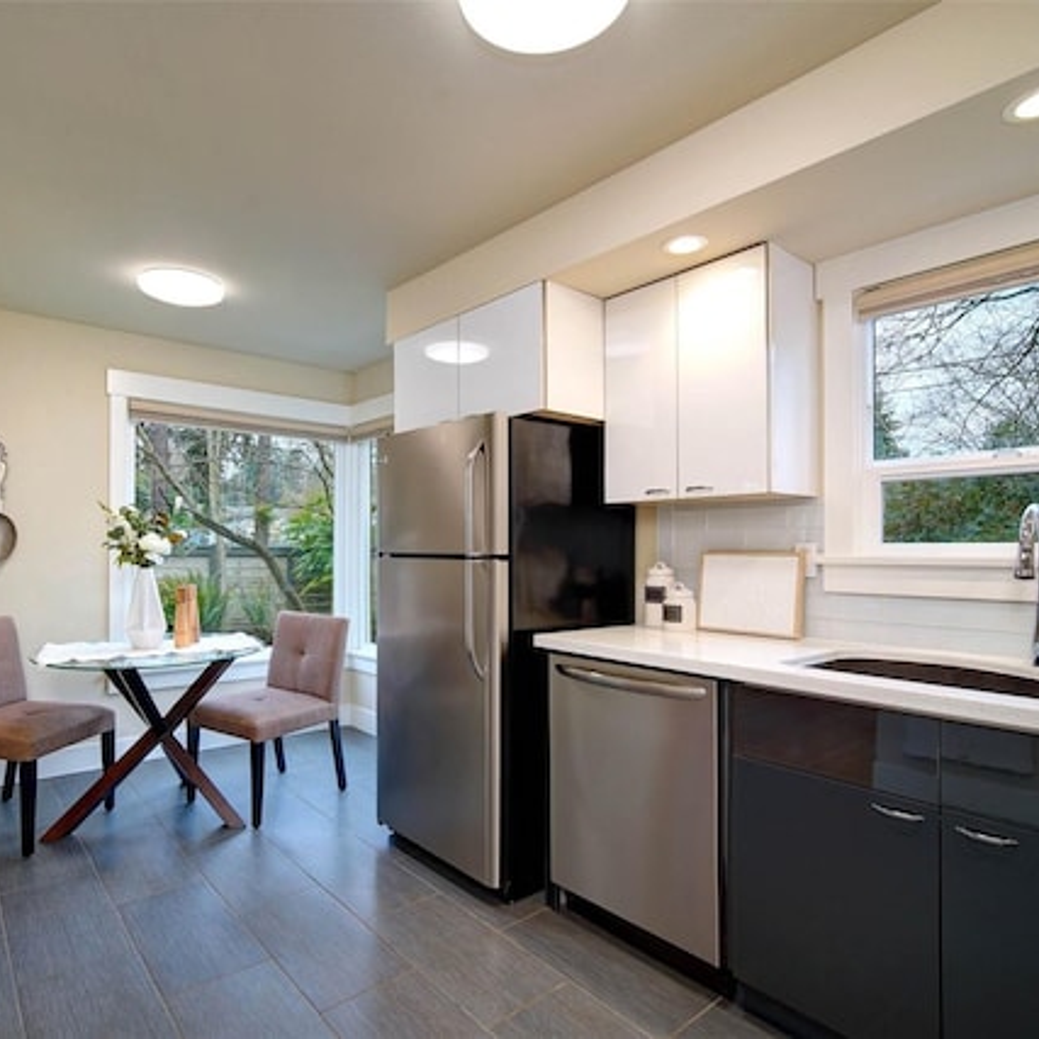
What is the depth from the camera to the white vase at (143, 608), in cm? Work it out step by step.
Edges: (145, 566), (145, 650)
Physical size parallel to the image plane ≈ 38.2 cm
Size in the image = 650 - 566 = 84 px
Focal length ≈ 680 px
Depth = focal length × physical size / size in the image = 680 × 38.2 / 84 = 309.2 cm
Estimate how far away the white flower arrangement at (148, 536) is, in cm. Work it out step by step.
Edges: (105, 536), (185, 536)
Physical size parallel to the image plane ≈ 37.4 cm
Size in the image = 185 - 105 = 80 px
Depth = focal length × physical size / size in the image = 680 × 37.4 / 80 = 317.9 cm
